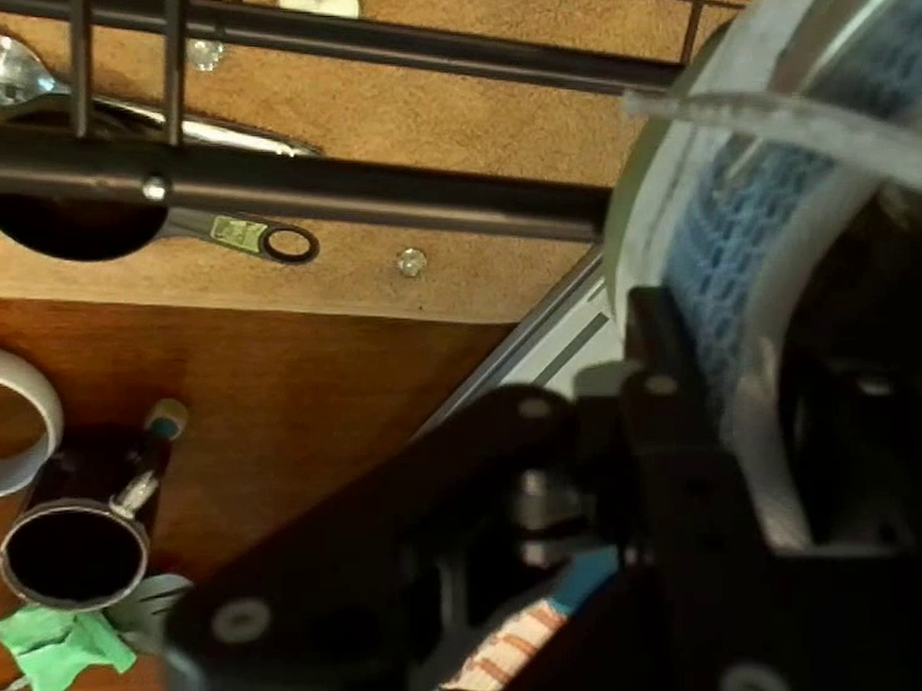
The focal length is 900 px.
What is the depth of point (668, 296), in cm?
15.8
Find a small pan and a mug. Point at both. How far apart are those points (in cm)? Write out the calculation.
Small pan: at (66, 228), depth: about 47.9 cm
Mug: at (77, 541), depth: about 50.2 cm
Difference across the image: about 17.4 cm
Depth difference = 50.2 - 47.9 = 2.3 cm
Distance = sqrt(difference across the image^2 + depth difference^2) = sqrt(17.4^2 + 2.3^2) = 17.6 cm
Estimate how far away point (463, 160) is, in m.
0.530
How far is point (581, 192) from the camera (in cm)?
21.5
